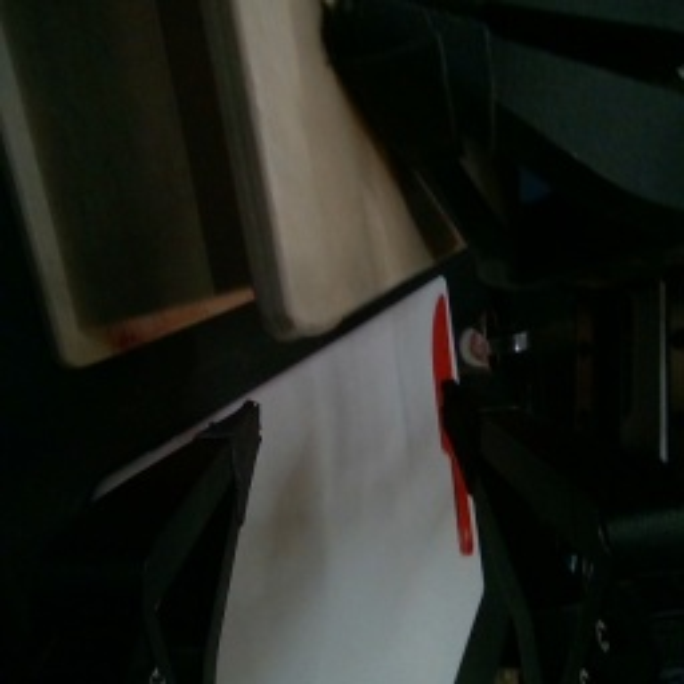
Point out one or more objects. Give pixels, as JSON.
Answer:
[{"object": "white board", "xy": [335, 508]}, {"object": "box", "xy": [231, 204]}]

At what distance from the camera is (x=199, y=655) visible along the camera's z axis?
3.84 inches

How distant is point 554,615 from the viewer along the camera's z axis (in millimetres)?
100

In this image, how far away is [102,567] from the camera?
7.0 cm

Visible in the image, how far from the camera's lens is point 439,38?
3.55 inches

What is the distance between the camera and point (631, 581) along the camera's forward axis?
0.233 ft

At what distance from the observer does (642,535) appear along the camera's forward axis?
72mm

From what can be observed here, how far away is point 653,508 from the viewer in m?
0.073
